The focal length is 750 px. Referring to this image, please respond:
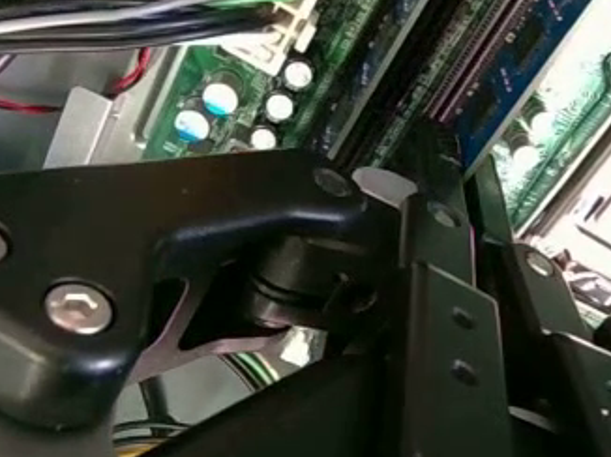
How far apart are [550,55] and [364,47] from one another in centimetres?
3.9

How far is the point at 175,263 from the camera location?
0.092 metres

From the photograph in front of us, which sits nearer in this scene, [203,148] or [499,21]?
[499,21]

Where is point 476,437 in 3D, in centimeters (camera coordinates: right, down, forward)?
(1.8, 2.2, 7.7)

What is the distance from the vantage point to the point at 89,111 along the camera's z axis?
187mm

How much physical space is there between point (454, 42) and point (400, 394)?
101 mm

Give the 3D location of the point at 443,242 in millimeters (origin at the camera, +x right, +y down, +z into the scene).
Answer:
(23, 2, 120)

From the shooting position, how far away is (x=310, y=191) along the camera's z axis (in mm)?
112

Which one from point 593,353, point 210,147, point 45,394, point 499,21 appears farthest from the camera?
point 210,147

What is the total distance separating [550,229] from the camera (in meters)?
0.180

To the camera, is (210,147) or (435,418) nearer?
(435,418)

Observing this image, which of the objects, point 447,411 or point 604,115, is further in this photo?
point 604,115

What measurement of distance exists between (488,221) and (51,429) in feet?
0.304

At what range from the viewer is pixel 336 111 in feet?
0.522

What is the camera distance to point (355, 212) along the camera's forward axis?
115 millimetres

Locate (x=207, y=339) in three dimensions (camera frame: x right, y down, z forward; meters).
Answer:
(-0.014, 0.017, 0.114)

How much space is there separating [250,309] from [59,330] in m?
0.045

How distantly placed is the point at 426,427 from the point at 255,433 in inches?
0.68

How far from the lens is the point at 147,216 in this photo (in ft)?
0.300

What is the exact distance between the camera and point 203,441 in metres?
0.074

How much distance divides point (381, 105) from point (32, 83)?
0.090 metres

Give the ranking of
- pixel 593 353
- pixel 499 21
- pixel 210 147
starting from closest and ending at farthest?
pixel 593 353 → pixel 499 21 → pixel 210 147

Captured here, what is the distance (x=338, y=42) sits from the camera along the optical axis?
15.9 cm
